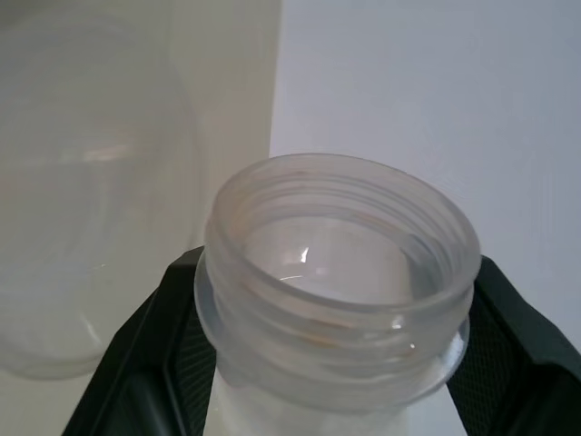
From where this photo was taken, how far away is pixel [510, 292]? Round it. 3 in
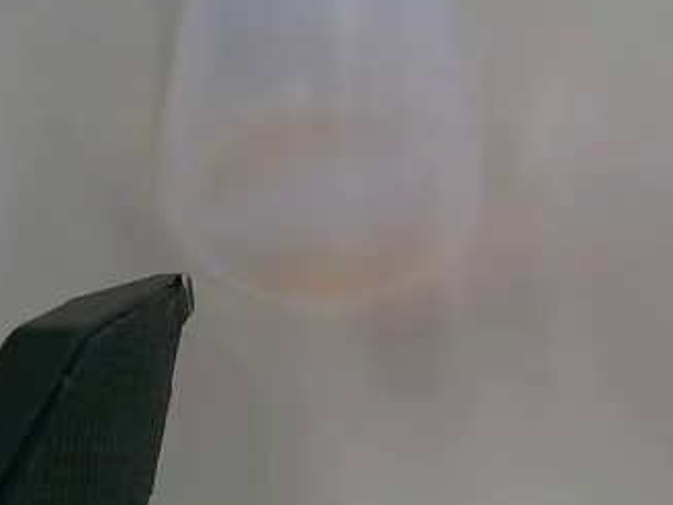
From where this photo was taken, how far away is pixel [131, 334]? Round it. 3 in
